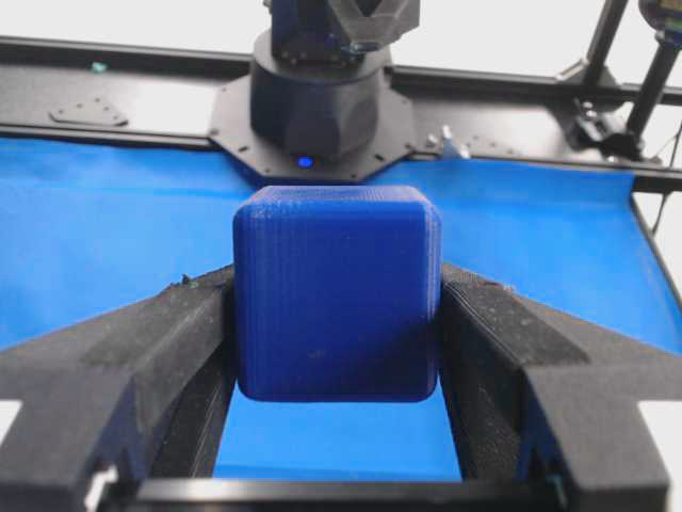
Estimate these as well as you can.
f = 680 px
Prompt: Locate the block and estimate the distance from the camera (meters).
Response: x=335, y=294, 0.14 m

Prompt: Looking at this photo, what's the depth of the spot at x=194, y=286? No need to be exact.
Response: About 0.14 m.

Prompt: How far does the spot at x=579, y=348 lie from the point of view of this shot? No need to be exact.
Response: About 0.10 m.

